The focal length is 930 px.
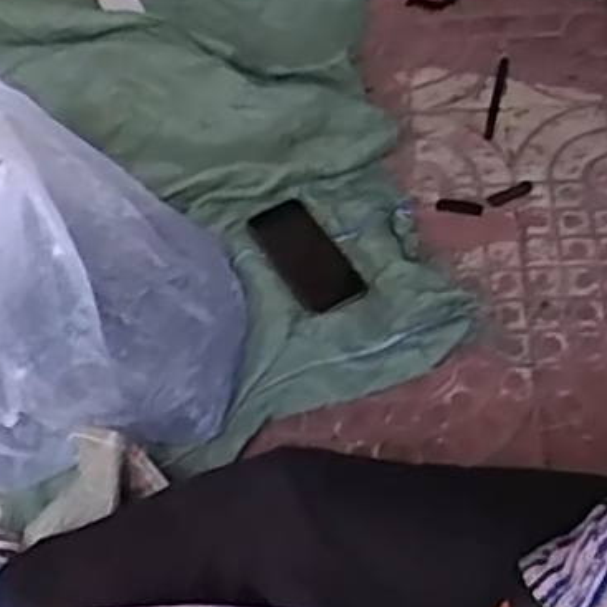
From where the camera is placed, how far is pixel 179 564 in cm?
71.8

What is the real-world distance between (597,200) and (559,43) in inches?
13.04

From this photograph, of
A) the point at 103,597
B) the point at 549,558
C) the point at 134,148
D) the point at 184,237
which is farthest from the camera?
the point at 134,148

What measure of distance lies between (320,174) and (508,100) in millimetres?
312

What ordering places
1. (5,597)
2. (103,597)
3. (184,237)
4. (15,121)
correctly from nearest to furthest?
(103,597), (5,597), (15,121), (184,237)

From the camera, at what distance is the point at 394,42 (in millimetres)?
1386

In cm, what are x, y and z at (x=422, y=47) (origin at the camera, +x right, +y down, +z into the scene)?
(17.8, -38.3, 139.0)

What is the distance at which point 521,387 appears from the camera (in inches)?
41.97

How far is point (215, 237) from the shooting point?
1152mm

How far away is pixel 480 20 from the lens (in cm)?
143.5

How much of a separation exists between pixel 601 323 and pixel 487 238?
0.176m

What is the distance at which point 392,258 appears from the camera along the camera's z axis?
1.113 metres

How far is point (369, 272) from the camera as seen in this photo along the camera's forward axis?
1.132 meters

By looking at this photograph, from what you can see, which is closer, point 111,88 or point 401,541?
point 401,541

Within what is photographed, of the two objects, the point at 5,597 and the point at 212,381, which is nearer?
the point at 5,597

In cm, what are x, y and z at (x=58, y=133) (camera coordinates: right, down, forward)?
(-27.4, -19.1, 103.3)

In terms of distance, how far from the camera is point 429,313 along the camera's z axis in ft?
3.535

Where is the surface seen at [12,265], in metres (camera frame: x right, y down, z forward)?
(-0.301, -0.039, 0.957)

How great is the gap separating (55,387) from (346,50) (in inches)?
27.01

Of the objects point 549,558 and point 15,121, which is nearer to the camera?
point 549,558

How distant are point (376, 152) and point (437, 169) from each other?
0.085 meters

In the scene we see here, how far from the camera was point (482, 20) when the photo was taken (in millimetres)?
1438

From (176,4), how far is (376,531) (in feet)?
3.205
